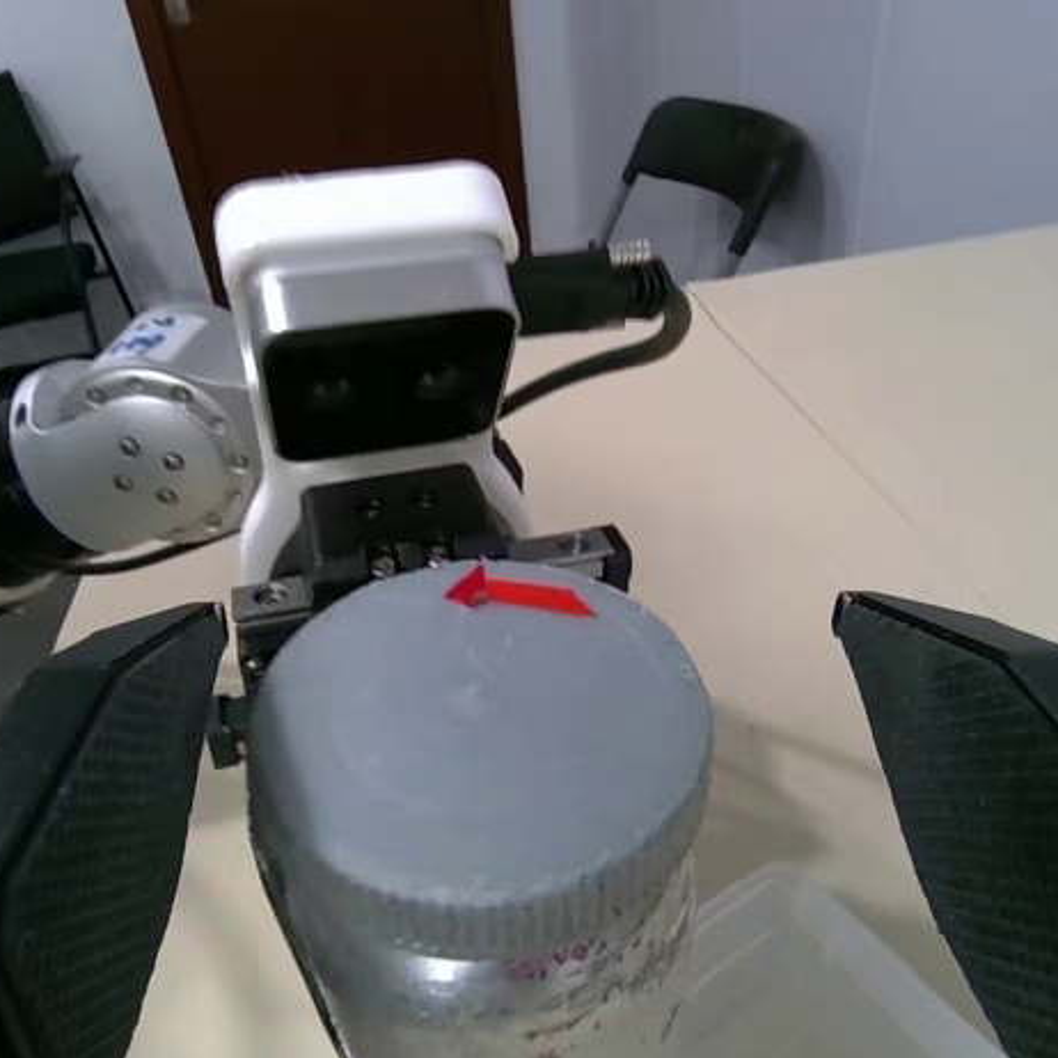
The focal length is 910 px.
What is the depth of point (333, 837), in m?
0.079
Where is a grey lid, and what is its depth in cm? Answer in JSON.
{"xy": [482, 777], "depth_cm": 8.2}
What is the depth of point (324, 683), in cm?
9.4
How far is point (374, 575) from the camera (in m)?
0.169
